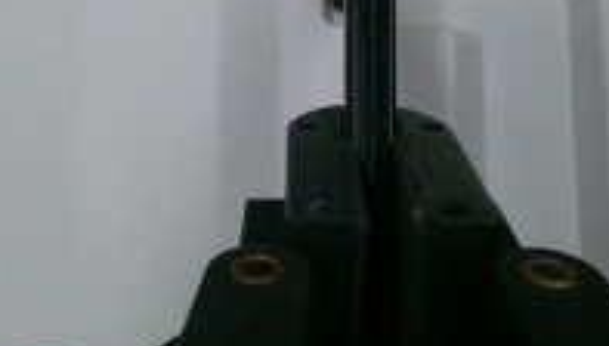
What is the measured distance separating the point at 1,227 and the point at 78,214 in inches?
0.59

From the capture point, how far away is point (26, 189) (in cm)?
12.5

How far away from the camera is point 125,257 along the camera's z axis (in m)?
0.121

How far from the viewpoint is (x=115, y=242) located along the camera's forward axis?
121 mm

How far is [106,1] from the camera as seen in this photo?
0.443 ft

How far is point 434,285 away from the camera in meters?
0.077

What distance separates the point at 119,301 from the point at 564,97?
0.105 metres

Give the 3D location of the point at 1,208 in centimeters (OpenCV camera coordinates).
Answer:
(-5.6, 0.6, 12.5)

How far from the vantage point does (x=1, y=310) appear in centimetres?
12.0

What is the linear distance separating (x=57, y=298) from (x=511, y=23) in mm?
113

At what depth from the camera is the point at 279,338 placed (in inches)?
2.47

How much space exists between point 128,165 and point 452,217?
7.0 cm

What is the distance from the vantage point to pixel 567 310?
0.217ft

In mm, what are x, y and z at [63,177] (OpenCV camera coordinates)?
(-45, 1, 125)

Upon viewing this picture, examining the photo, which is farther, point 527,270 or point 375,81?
point 375,81

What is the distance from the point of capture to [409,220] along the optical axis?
3.20 inches

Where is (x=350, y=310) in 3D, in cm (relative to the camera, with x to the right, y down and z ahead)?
(0.5, 1.5, 7.8)
